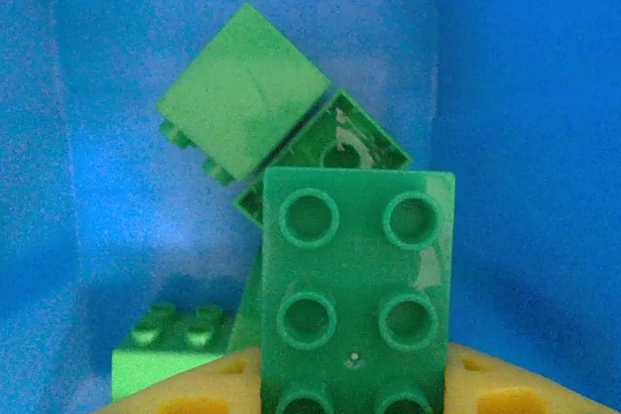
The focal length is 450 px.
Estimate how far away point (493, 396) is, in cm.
6.9
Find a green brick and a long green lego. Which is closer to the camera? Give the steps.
Green brick: at (360, 240), depth ≈ 7.4 cm
Long green lego: at (169, 341), depth ≈ 14.0 cm
Compare the depths: 7.4 < 14.0
Closer: green brick
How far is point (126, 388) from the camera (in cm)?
13.2
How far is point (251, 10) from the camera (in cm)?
12.1
